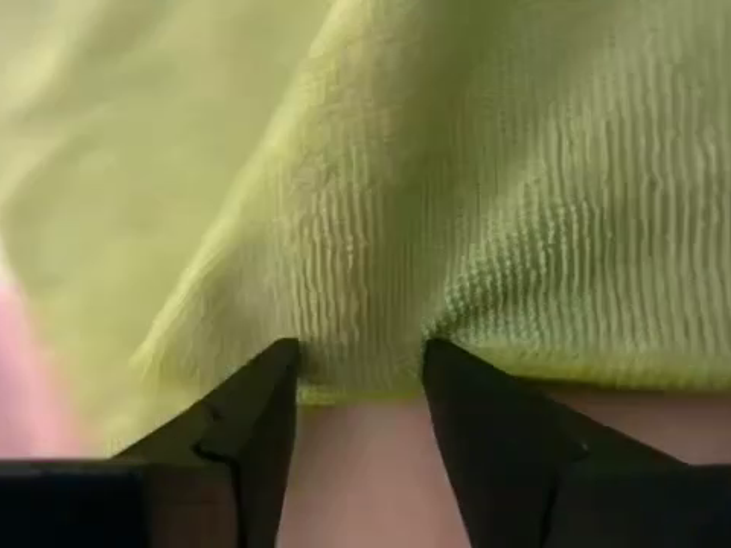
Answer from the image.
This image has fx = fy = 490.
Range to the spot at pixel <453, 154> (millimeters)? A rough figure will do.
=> 97 millimetres.
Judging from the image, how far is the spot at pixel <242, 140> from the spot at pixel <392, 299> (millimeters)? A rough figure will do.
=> 48 millimetres.
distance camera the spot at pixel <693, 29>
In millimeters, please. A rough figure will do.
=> 82 millimetres.
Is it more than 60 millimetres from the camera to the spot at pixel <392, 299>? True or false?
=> True.
